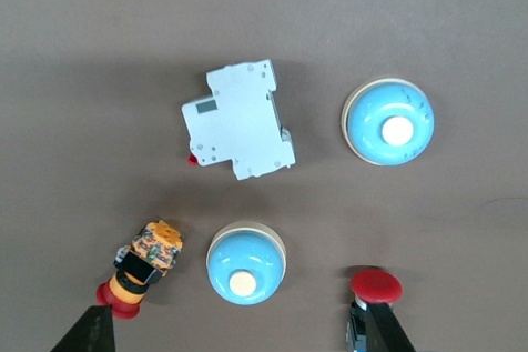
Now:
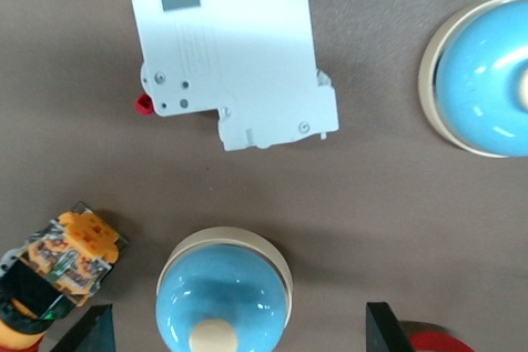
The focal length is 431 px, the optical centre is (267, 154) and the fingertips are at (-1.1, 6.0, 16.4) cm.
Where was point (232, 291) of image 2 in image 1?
[250, 256]
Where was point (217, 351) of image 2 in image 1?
[246, 291]
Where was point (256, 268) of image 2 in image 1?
[262, 242]
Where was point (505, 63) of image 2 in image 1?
[375, 119]
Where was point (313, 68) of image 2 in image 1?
[278, 134]
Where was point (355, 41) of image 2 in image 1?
[303, 108]
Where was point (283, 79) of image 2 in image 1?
[263, 141]
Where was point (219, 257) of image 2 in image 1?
[241, 238]
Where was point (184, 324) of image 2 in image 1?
[225, 278]
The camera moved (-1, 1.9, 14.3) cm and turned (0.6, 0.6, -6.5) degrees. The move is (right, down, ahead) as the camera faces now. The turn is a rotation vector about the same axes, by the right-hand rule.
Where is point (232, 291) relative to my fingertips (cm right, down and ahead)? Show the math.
Same point in image 1: (250, 256)
Lens distortion: small, but the point shifts too little to triangulate reliably
Depth ≈ 17.7 cm
Right of the camera = (x − centre x) × depth ÷ focal length = (232 − 267) × 17.7 ÷ 431 = -1.4 cm
Down from the camera = (y − centre y) × depth ÷ focal length = (291 − 154) × 17.7 ÷ 431 = 5.6 cm
From the fingertips = (right, down, depth) − fingertips = (-1.4, 5.6, 17.7) − (-1.1, 6.0, 16.4) = (-0.3, -0.4, 1.3) cm
Between the fingers? maybe
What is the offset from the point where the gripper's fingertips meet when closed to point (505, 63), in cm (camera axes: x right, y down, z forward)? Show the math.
Same point in image 1: (375, 119)
Lens distortion: small
With the camera's turn undone = (375, 119) rotated by (-0.6, -0.6, 6.5) degrees = (373, 136)
Parallax in x = 373 − 505 = -132 px
Pixels from centre = 373 − 267 = 106 px
Depth = (focal length × move right − pixels from centre × move ahead) ÷ parallax = (431 × (-1) − 106 × 14.3) ÷ (-132) = (-431 − 1515.8) ÷ (-132) = -1946.8 ÷ (-132) = 14.7 cm
Right of the camera = (x − centre x) × depth ÷ focal length = (505 − 267) × 14.7 ÷ 431 = 8.1 cm
Down from the camera = (y − centre y) × depth ÷ focal length = (63 − 154) × 14.7 ÷ 431 = -3.1 cm
From the fingertips = (right, down, depth) − fingertips = (8.1, -3.1, 14.7) − (-1.1, 6.0, 16.4) = (9.2, -9.1, -1.7) cm
Between the fingers? no
